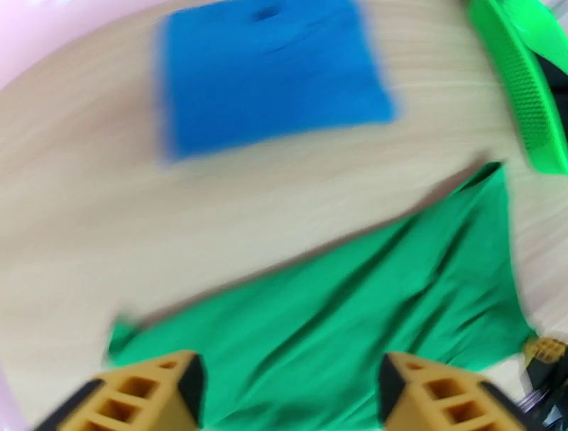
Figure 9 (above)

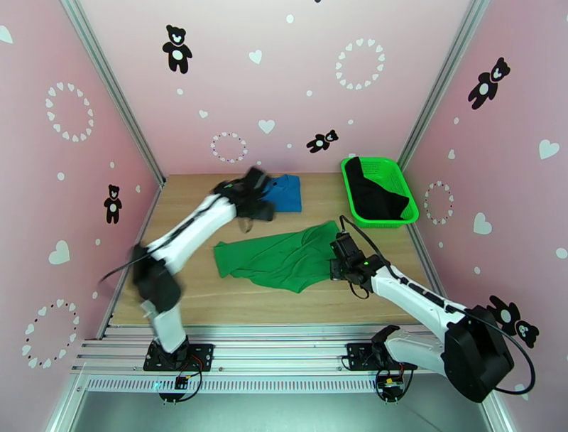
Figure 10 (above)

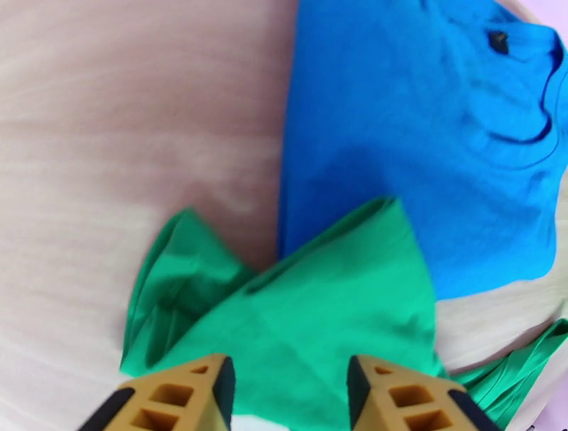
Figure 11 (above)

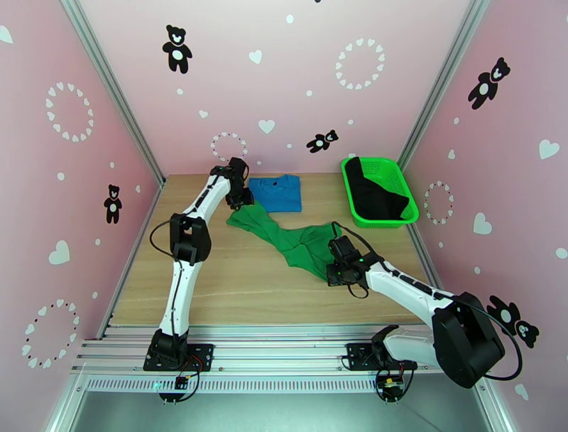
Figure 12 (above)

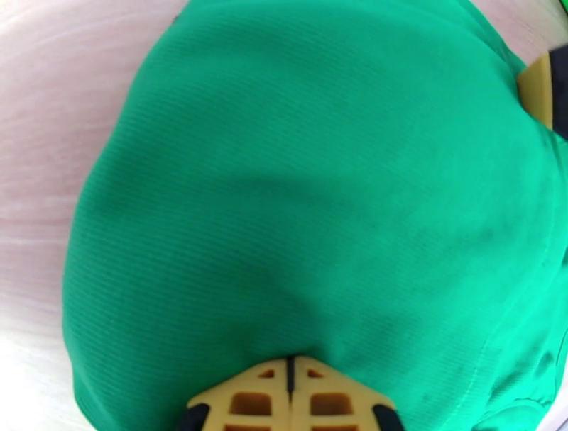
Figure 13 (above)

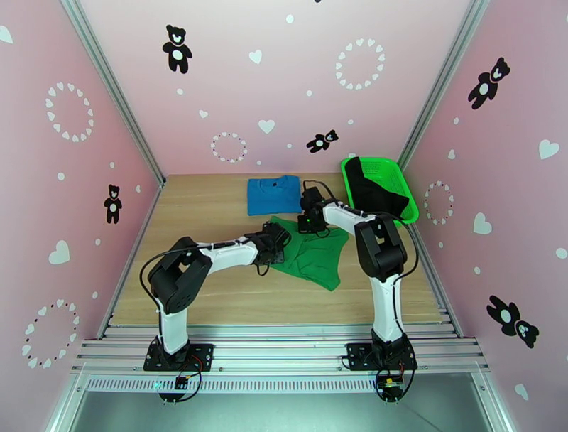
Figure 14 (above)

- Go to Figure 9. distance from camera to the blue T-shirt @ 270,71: 27.4 cm
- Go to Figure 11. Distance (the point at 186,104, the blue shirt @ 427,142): 11.1 cm
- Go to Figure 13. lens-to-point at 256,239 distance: 7.9 cm
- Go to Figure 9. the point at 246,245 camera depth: 28.2 cm
